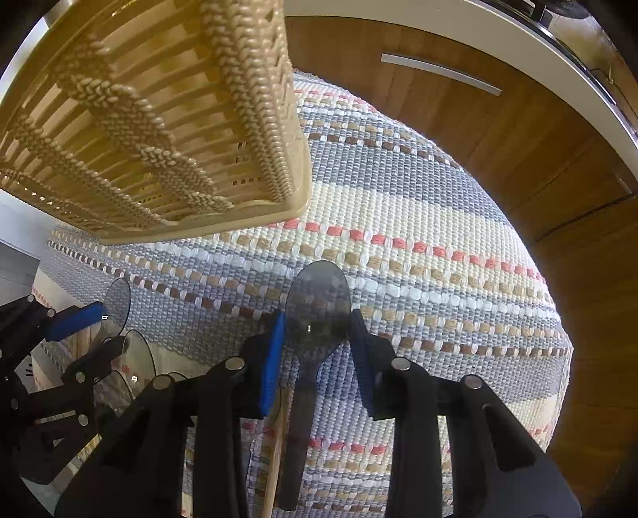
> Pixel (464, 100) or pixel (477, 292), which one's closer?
The nearer one is pixel (477, 292).
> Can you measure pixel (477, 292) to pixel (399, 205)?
Looks like 7.4 cm.
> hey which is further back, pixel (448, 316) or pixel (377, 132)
Probably pixel (377, 132).
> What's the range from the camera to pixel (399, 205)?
It's 14.2 cm away.
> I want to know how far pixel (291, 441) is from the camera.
The depth is 10.9 cm.
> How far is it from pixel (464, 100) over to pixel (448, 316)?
I'd say 26.0 cm.
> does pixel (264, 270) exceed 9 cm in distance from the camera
yes
